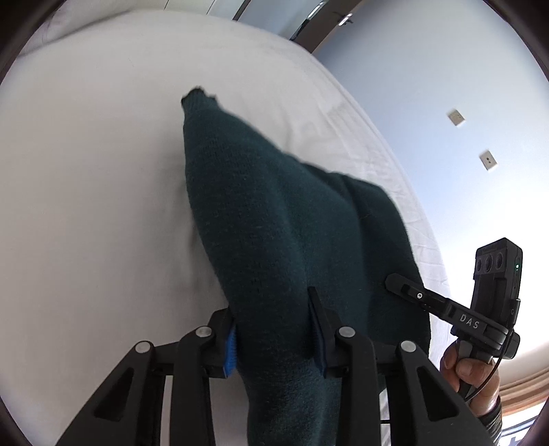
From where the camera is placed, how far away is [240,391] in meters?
0.125

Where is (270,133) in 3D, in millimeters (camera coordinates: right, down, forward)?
(-7, -152, 285)

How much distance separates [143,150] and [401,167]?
24.39 inches

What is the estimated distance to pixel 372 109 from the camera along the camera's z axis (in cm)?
128.1

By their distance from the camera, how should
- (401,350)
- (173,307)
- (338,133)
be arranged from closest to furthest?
1. (401,350)
2. (173,307)
3. (338,133)

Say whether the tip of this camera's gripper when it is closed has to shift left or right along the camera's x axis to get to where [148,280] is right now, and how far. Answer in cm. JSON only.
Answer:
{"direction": "left", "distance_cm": 9.1}

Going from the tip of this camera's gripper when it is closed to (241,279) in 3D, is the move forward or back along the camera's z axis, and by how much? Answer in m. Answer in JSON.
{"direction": "back", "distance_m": 0.032}

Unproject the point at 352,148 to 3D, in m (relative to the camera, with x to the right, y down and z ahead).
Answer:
(0.166, -0.189, 0.403)

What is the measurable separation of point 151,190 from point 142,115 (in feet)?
0.394

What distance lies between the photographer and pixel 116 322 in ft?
0.345

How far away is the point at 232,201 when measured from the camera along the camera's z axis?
0.344ft

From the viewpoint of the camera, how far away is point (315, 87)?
49.4cm

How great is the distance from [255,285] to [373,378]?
66mm

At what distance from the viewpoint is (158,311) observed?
12.5 centimetres

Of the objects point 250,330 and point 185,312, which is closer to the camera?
point 250,330

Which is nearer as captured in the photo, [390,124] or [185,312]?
[185,312]

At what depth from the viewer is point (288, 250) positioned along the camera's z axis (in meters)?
0.110

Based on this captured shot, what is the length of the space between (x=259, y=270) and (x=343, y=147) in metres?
0.375

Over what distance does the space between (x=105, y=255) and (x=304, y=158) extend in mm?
279

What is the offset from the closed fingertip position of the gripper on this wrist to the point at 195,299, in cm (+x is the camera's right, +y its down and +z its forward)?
(-5.8, 1.1, 1.2)

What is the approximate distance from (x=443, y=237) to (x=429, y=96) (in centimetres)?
94.7

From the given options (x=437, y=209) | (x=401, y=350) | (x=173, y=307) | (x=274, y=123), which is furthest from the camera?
(x=437, y=209)

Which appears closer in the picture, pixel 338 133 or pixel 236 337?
pixel 236 337

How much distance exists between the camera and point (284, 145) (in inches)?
11.30

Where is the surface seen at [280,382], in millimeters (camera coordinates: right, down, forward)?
(3, 74, 89)

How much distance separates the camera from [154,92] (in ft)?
0.685

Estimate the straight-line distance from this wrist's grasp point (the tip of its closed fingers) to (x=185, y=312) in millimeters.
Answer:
67
